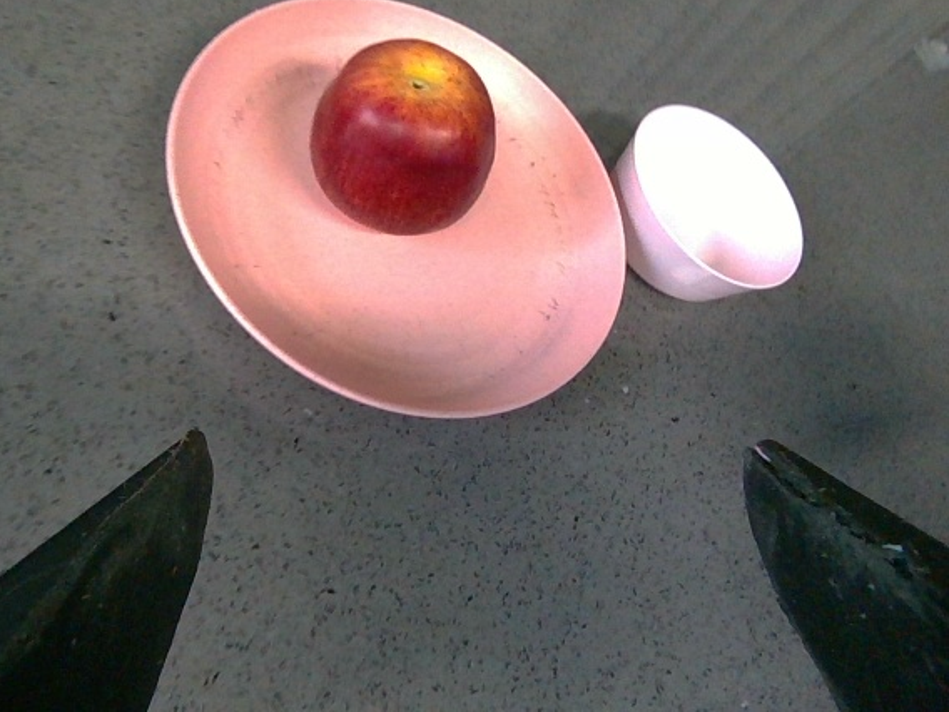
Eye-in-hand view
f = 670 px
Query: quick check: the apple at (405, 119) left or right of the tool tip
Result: The answer is left.
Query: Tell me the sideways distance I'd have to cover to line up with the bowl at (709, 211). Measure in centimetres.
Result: From here, 17.5 cm to the right.
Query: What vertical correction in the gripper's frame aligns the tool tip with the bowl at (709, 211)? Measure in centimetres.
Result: Move the gripper 7.7 cm down.
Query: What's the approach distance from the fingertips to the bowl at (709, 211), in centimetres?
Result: 31.2 cm from the fingertips.
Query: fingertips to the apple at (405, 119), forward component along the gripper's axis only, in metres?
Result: Estimated 0.187 m.
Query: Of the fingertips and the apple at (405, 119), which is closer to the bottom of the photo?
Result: The fingertips are nearer the bottom of the photo than the apple at (405, 119).
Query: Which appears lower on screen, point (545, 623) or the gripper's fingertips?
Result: Point (545, 623) is lower in the picture.
